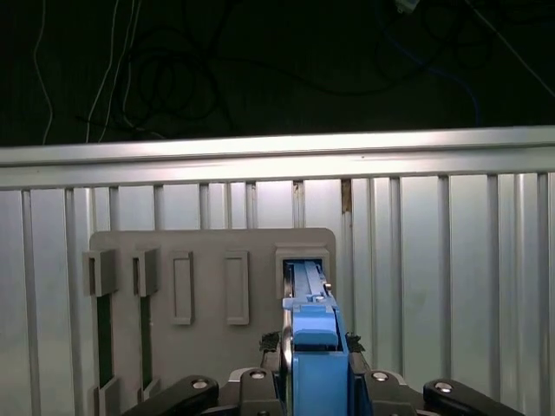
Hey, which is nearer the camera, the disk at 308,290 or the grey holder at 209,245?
disk

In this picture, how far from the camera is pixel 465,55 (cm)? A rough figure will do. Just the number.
105

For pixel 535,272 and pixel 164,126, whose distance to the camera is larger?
pixel 164,126

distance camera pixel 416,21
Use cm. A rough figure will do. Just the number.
105

